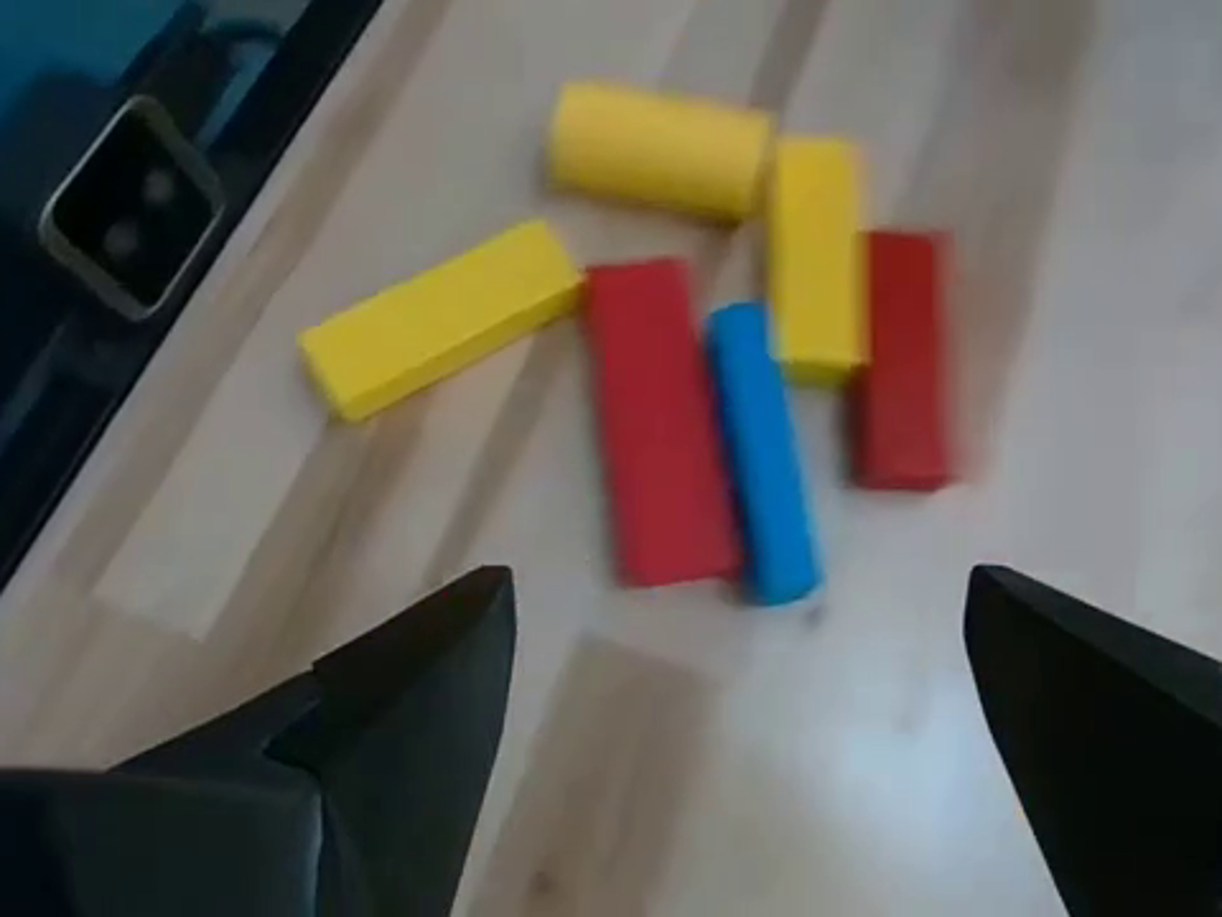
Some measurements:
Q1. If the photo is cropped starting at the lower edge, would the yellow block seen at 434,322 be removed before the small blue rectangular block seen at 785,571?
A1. no

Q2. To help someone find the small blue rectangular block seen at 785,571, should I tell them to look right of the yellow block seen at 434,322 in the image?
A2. yes

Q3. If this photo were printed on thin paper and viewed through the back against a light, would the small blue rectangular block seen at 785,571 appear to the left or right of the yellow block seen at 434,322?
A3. left

